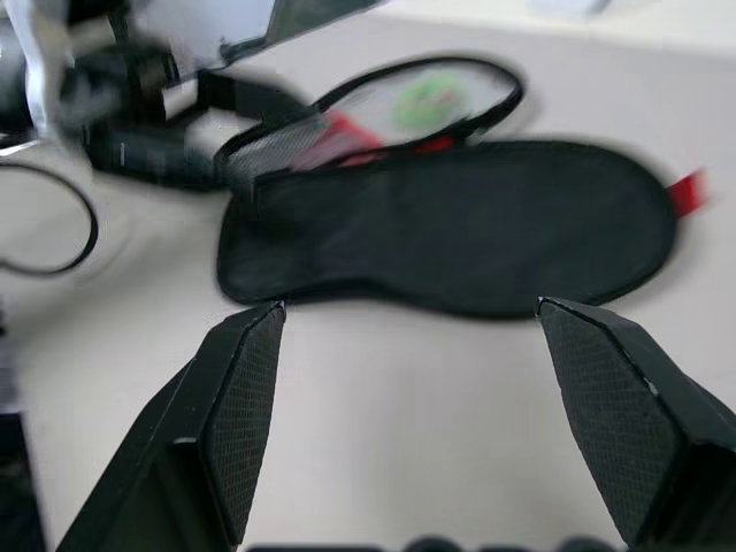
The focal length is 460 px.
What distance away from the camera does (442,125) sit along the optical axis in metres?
0.333

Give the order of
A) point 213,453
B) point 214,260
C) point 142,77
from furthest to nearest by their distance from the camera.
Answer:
point 214,260 → point 142,77 → point 213,453

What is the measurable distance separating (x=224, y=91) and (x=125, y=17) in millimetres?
54

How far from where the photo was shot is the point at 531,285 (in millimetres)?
218

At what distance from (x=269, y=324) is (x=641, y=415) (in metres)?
0.066

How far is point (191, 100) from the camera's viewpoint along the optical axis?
0.233 m

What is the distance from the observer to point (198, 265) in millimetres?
296

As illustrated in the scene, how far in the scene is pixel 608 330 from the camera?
0.077 metres

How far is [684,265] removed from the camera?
0.212 m

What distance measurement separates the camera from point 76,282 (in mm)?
310

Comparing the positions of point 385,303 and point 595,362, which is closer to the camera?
point 595,362

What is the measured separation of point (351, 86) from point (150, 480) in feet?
1.326

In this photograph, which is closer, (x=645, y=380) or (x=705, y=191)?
(x=645, y=380)

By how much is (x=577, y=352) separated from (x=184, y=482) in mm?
71

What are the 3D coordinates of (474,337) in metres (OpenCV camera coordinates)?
(0.052, 0.029, 0.211)

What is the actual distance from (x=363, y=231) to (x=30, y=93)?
171mm

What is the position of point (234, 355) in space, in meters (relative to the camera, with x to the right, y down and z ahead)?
(-0.020, 0.013, 0.072)

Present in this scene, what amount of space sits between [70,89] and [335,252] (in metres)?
0.147

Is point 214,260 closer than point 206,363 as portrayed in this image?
No

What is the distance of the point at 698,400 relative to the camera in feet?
0.206

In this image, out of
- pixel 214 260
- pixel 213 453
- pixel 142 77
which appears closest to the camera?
pixel 213 453

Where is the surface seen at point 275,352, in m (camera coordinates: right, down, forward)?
(-0.018, 0.016, 0.097)

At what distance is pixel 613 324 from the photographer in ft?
0.258
